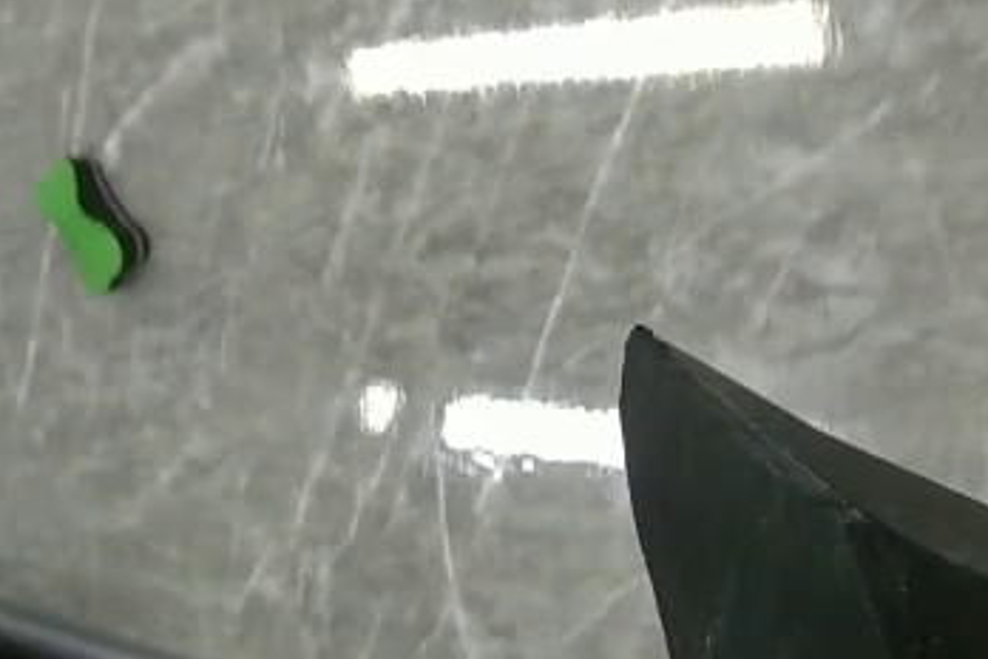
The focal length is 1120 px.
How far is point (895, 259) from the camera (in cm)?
36.8
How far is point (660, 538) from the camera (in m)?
0.130
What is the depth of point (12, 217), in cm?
63.1
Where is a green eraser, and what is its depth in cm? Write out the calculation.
Location: (106, 242)
Edge pixels: (57, 160), (127, 281)
Size in pixels = sqrt((127 - 57)^2 + (281 - 160)^2) = 140 px
Real size: about 7.5 cm
Distance = focal length * real size / size in pixels = 1120 * 7.5 / 140 = 60.0 cm
